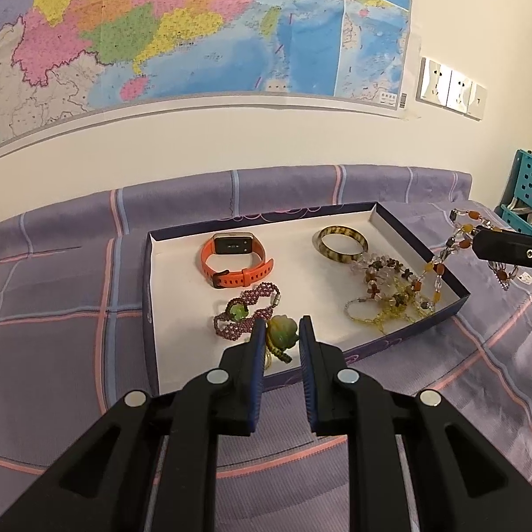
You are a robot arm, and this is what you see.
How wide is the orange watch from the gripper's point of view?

approximately 6.7 cm

